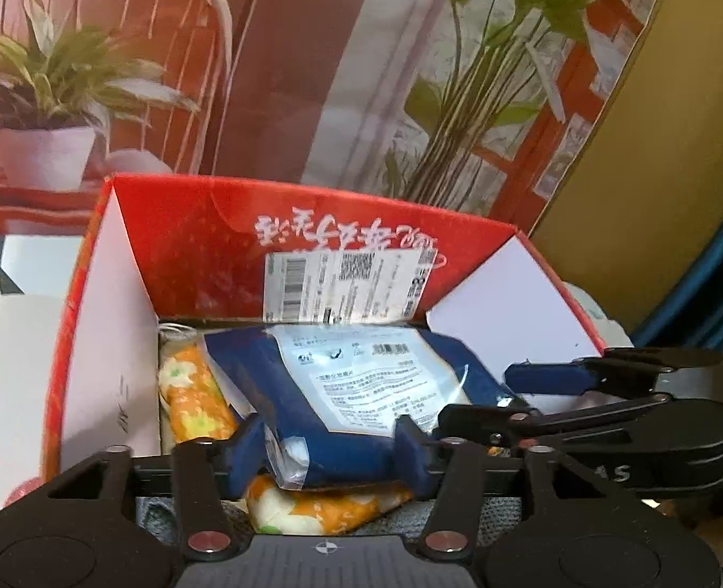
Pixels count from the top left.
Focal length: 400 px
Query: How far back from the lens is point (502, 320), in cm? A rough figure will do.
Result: around 29 cm
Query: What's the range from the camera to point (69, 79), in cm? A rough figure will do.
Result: around 28 cm
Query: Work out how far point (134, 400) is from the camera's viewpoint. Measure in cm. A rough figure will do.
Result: around 17 cm
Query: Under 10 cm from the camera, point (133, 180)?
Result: no
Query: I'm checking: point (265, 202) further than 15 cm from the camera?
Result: yes
